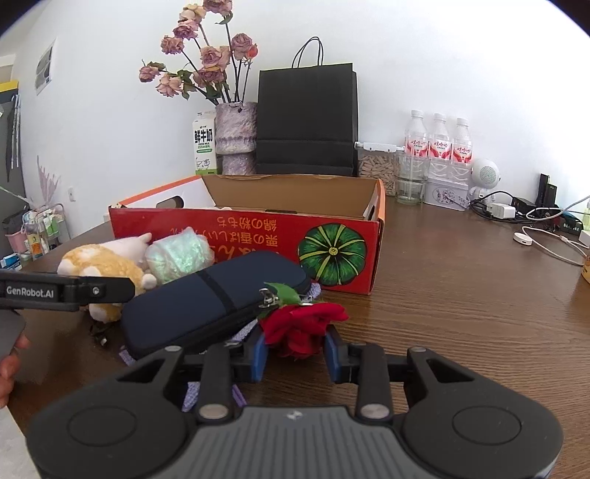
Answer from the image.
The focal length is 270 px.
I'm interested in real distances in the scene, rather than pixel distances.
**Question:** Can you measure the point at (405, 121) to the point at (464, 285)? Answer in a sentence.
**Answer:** That's roughly 55.1 centimeters.

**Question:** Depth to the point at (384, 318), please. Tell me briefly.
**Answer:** Somewhere near 21.4 centimeters.

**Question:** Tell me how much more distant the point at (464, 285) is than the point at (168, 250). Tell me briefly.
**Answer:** 4.4 centimeters.

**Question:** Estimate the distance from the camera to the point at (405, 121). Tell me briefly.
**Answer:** Depth: 61.2 centimeters.

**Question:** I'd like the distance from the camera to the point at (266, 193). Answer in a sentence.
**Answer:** It's about 46.4 centimeters away.

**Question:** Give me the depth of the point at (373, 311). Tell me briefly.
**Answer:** Roughly 22.3 centimeters.

